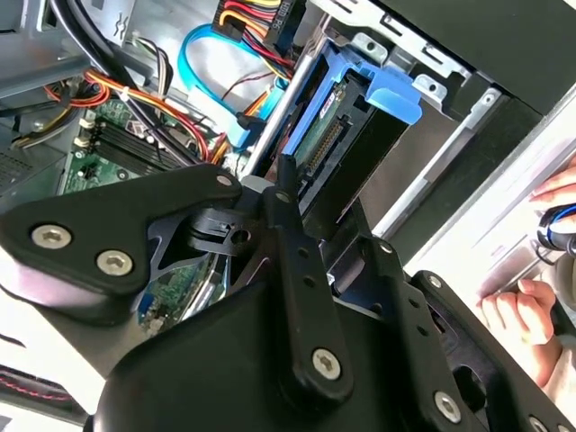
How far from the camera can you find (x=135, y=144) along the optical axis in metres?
0.33

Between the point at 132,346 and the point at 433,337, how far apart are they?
0.07 metres

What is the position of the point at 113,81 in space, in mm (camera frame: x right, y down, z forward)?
(-112, -86, 228)

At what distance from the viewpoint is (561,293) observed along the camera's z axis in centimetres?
42.7

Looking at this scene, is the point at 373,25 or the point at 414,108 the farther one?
the point at 373,25

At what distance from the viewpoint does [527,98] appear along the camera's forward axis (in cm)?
15.3

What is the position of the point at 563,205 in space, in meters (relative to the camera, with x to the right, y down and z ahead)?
(0.268, -0.008, 0.342)

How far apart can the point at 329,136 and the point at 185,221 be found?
64 millimetres

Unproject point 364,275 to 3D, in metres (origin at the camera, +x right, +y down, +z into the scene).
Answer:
(0.026, 0.020, 0.117)

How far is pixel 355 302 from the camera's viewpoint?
0.12m

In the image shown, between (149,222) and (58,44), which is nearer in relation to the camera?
(149,222)

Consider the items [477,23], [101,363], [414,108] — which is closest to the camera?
[101,363]

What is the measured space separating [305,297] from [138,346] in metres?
0.03

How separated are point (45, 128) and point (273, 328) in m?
0.34

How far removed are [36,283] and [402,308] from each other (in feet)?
0.26

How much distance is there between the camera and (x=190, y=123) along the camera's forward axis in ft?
0.85

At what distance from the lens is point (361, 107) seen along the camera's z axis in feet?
0.41

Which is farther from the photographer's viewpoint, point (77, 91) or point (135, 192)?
point (77, 91)

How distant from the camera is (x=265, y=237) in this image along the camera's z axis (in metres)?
0.10

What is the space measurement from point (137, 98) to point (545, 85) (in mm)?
225

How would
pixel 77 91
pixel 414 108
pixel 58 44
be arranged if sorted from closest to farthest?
pixel 414 108, pixel 58 44, pixel 77 91

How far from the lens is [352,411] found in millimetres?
66

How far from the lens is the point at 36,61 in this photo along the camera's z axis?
0.23m
